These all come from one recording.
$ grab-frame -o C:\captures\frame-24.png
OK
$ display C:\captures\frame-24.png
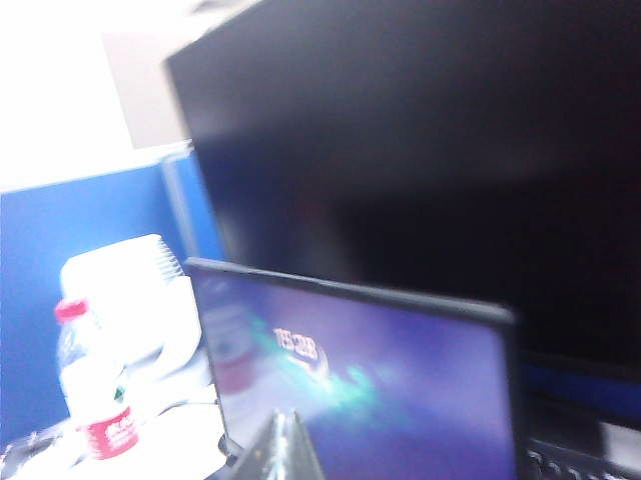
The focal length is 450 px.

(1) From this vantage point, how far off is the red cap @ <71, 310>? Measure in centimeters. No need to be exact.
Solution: I'd estimate 52 centimeters.
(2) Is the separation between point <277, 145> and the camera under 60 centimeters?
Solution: yep
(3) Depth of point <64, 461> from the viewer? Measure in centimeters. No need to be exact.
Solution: 61 centimeters or so.
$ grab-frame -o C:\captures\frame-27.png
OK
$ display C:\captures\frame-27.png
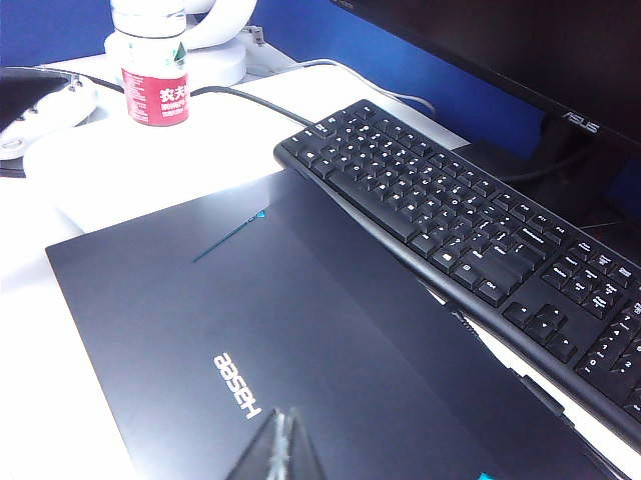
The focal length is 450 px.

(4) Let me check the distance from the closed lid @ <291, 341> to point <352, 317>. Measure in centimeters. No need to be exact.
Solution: That's roughly 5 centimeters.
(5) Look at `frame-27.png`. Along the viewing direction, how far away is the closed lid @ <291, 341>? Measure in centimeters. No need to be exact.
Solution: Around 32 centimeters.
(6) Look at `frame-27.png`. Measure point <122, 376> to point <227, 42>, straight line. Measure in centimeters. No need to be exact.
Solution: Best guess: 56 centimeters.
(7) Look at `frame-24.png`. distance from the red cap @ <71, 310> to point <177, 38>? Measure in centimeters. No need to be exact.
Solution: Around 150 centimeters, point to point.
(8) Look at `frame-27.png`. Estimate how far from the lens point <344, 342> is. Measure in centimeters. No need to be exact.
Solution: It's about 32 centimeters away.
